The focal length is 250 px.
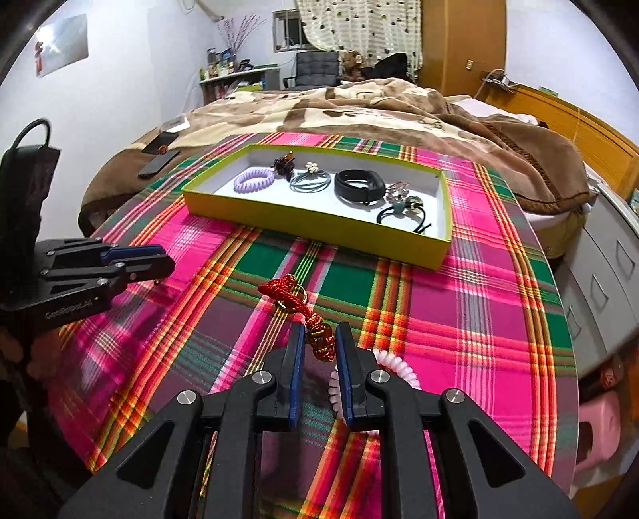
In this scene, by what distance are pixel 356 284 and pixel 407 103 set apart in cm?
111.6

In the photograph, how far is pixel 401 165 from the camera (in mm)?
280

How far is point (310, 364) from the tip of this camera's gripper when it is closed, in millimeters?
28

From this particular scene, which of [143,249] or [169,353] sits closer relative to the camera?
[169,353]

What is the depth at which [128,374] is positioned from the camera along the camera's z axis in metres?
0.128

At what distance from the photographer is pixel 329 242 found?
8.50 inches

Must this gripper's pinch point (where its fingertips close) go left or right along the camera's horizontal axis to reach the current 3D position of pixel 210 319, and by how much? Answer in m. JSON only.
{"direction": "left", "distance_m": 0.080}

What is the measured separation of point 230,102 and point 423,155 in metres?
1.192

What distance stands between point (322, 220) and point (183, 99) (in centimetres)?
240.0

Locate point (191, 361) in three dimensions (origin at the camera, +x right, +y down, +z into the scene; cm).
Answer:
(-8.5, 6.3, 14.2)

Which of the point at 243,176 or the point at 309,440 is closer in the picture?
the point at 309,440

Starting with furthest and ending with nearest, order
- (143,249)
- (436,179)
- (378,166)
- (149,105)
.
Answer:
(149,105)
(378,166)
(436,179)
(143,249)

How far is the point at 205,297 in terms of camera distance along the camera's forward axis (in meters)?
0.179

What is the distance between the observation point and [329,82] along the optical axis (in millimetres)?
1881

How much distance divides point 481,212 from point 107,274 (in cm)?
37.8

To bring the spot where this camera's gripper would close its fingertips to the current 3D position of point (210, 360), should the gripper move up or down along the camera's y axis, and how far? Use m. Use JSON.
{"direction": "down", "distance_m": 0.024}

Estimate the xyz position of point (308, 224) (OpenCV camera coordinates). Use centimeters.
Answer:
(-0.8, -3.7, 21.0)

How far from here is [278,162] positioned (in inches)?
11.76

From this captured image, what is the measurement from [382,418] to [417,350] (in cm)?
9.9

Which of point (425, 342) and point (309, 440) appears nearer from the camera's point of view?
point (309, 440)

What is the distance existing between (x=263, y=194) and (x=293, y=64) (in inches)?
103.91

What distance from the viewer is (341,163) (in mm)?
307

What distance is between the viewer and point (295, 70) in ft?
6.432

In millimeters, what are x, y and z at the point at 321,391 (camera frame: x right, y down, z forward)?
(2, 72, 131)

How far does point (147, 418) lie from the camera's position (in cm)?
10.8

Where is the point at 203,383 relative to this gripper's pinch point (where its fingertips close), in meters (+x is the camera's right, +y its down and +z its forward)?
(-0.074, 0.037, 0.002)

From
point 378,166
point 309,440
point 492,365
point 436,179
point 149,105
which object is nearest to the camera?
point 309,440
